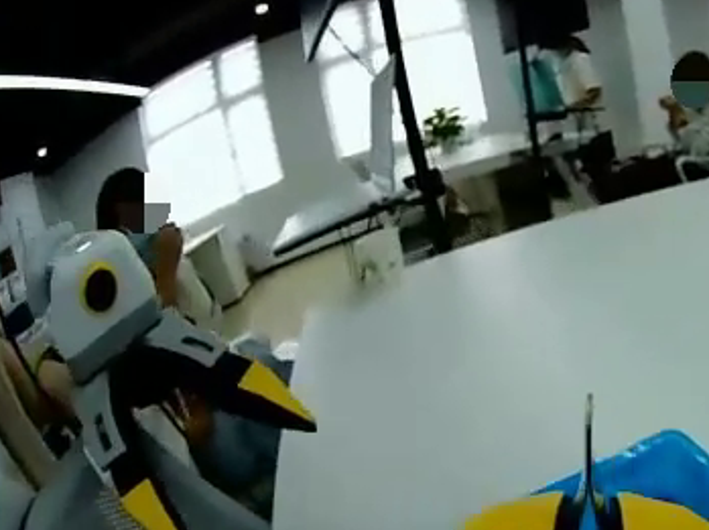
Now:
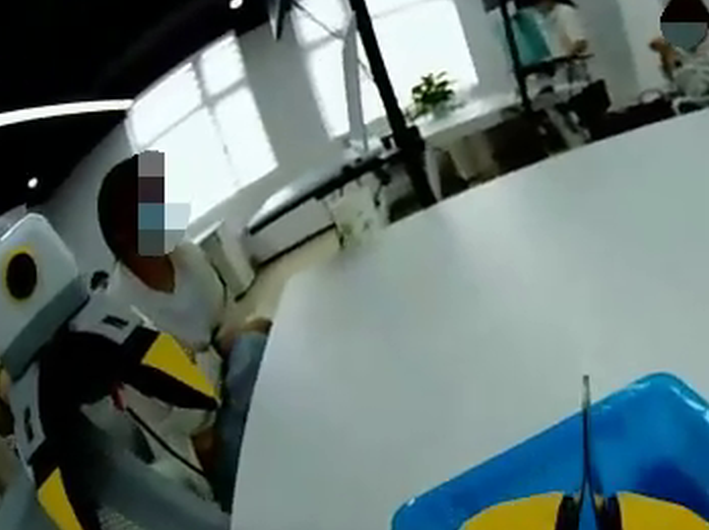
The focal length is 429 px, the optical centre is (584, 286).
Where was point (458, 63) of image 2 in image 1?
[470, 99]
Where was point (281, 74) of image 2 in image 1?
[297, 86]
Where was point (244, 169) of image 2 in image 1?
[250, 177]
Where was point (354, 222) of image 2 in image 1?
[379, 261]
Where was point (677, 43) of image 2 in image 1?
[685, 103]
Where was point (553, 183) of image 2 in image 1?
[563, 243]
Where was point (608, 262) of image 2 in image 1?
[619, 328]
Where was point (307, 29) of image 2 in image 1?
[329, 45]
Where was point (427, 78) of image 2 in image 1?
[439, 111]
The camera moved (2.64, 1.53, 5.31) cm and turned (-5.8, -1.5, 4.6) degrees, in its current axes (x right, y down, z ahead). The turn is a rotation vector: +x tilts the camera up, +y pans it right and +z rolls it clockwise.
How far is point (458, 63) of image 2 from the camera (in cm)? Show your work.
In image 1: (470, 99)
Lens distortion: too large to triangulate
Estimated depth: about 364.9 cm
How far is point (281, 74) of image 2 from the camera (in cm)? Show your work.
In image 1: (297, 86)
Lens distortion: too large to triangulate
Estimated depth: about 291.2 cm
